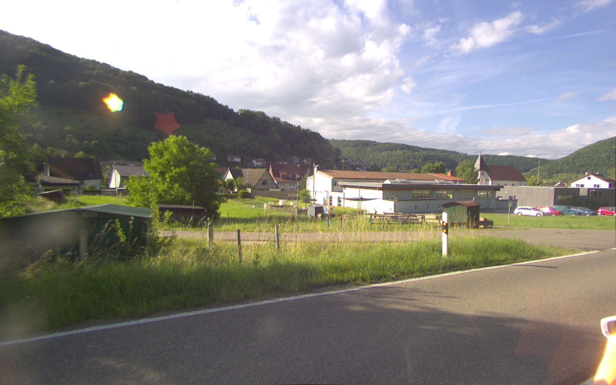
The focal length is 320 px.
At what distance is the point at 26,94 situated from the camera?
5.73 m

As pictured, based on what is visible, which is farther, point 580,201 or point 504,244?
point 580,201

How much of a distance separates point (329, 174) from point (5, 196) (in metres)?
66.4

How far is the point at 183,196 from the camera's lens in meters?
31.7

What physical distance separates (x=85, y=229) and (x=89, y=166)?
86259 mm

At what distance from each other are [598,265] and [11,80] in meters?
12.7

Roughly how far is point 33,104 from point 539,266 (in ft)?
34.5

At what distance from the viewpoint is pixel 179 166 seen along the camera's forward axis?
3105 centimetres

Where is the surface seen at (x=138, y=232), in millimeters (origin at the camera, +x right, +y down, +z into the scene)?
(-3709, 781, 6795)

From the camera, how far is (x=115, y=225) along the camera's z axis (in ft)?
19.9

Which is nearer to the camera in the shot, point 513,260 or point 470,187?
point 513,260

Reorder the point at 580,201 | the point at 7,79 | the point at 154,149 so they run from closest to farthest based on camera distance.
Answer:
1. the point at 7,79
2. the point at 154,149
3. the point at 580,201

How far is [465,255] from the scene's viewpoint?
720 cm

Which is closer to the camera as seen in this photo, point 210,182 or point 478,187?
point 210,182

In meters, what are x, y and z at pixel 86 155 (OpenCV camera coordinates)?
(-55.53, -9.34, 78.44)

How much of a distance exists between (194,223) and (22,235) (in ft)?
54.0

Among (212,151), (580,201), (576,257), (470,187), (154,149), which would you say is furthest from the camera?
(580,201)

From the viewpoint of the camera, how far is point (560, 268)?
6.66 m

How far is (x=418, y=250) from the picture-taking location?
280 inches

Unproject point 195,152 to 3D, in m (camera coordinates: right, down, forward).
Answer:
(-12.70, -4.54, 35.03)

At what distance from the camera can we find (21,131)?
578 centimetres

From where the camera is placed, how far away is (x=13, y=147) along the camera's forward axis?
5.68 m

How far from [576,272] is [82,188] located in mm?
79637
